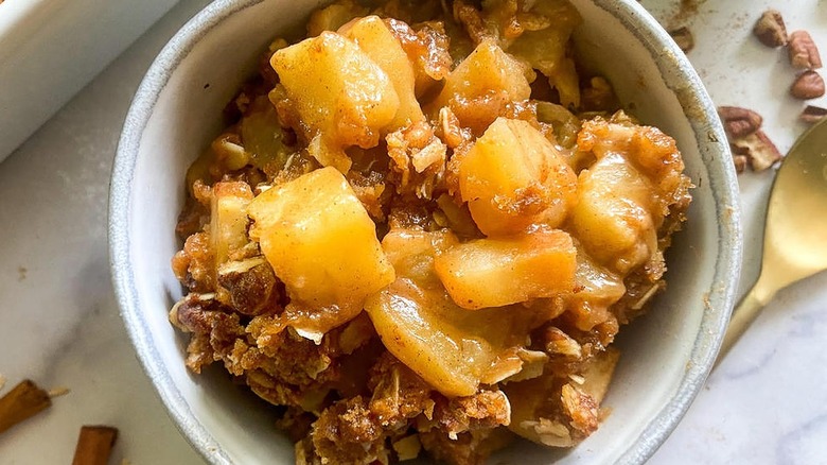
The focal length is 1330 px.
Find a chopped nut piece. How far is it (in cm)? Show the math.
Position in the image: (758, 150)
Edge pixels: (738, 139), (777, 160)
Apparent size = sqrt((777 - 738)^2 + (160 - 139)^2) = 44 px
True size ≈ 1.1 cm
Depth = focal length * true size / apparent size = 1330 * 1.1 / 44 = 33.3 cm
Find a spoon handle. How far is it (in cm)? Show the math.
Position in the image: (743, 317)
Edge pixels: (714, 367), (763, 286)
Apparent size = sqrt((763 - 714)^2 + (367 - 286)^2) = 95 px
True size ≈ 2.4 cm
Depth = focal length * true size / apparent size = 1330 * 2.4 / 95 = 33.6 cm
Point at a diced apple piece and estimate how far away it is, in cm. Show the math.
Position in the image: (439, 320)
Edge pixels: (384, 239), (488, 377)
Apparent size = sqrt((488 - 384)^2 + (377 - 239)^2) = 173 px
True size ≈ 3.6 cm
Depth = focal length * true size / apparent size = 1330 * 3.6 / 173 = 27.7 cm
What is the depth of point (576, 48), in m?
0.308
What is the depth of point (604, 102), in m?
0.310
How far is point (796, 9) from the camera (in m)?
0.345
